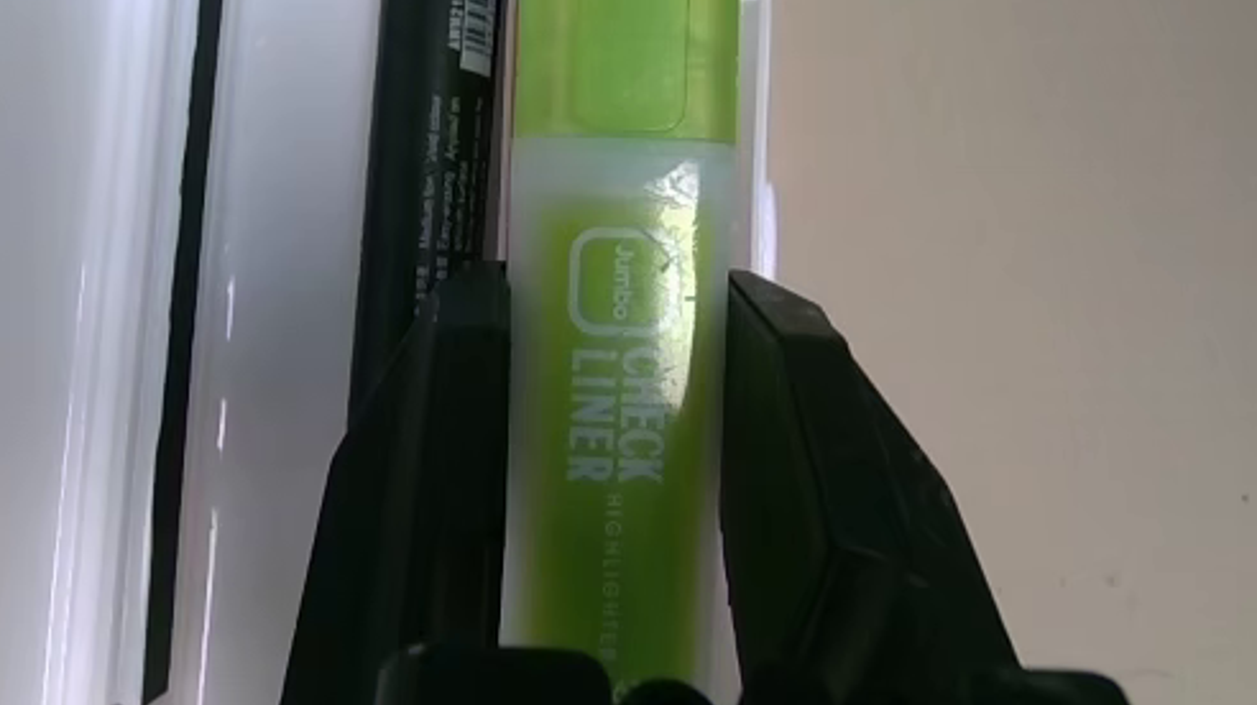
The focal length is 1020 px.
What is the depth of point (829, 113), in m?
0.16
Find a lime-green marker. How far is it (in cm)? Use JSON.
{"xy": [622, 111], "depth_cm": 10.6}
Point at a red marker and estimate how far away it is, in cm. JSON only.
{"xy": [440, 29], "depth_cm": 14.5}
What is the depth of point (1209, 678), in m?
0.15
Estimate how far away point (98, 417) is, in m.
0.14
